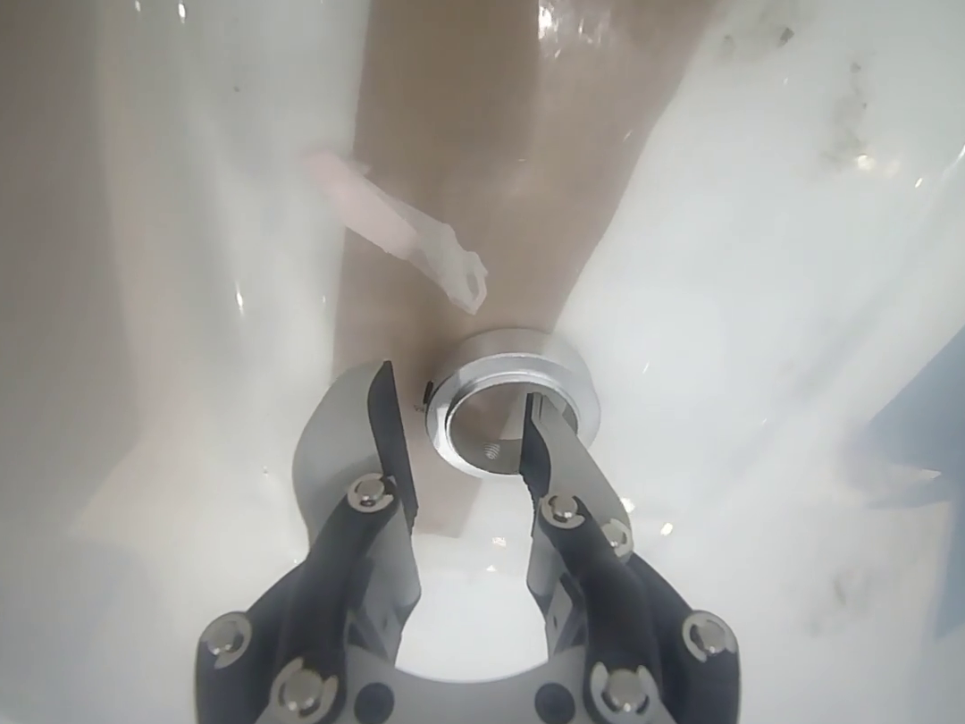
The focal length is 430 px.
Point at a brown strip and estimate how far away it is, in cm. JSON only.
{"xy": [522, 71], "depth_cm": 8.2}
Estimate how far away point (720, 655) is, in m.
0.067
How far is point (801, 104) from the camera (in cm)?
8.2
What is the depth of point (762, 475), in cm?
15.3
